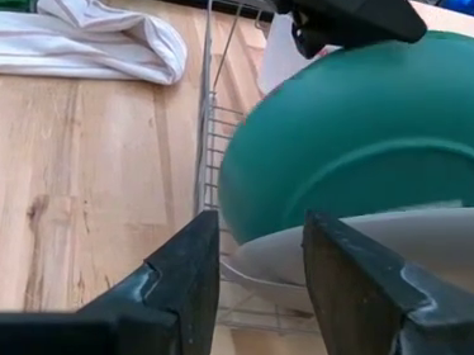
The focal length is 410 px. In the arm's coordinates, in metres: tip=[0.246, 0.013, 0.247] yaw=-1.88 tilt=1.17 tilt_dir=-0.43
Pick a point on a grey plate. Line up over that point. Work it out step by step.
Grey plate: pixel (426, 242)
Spot straight below the gripper: below the picture
Error right in the picture ~ 0.094 m
Error up in the picture ~ 0.042 m
Picture right, in the arm's axes = (cos(yaw), sin(yaw)) = (cos(-1.88), sin(-1.88)) = (-0.304, -0.953)
Picture up, in the arm's axes = (-sin(yaw), cos(yaw)) = (0.953, -0.304)
Move = error right * picture right + error up * picture up = 0.094 * (-0.304, -0.953) + 0.042 * (0.953, -0.304) = (0.011, -0.102) m
New position = tip + move = (0.246, 0.013) + (0.011, -0.102) = (0.257, -0.089) m
Length of the move = sqrt(0.011**2 + (-0.102)**2) = 0.103 m
Already lined up (within 0.02 m)? 0.103 >= 0.02, so no
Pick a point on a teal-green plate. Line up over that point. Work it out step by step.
Teal-green plate: pixel (388, 142)
Spot straight below the gripper: below the picture
Error right in the picture ~ 0.102 m
Error up in the picture ~ 0.119 m
Picture right, in the arm's axes = (cos(yaw), sin(yaw)) = (cos(-1.88), sin(-1.88)) = (-0.304, -0.953)
Picture up, in the arm's axes = (-sin(yaw), cos(yaw)) = (0.953, -0.304)
Move = error right * picture right + error up * picture up = 0.102 * (-0.304, -0.953) + 0.119 * (0.953, -0.304) = (0.082, -0.133) m
New position = tip + move = (0.246, 0.013) + (0.082, -0.133) = (0.328, -0.120) m
Length of the move = sqrt(0.082**2 + (-0.133)**2) = 0.156 m
Already lined up (within 0.02 m)? 0.156 >= 0.02, so no
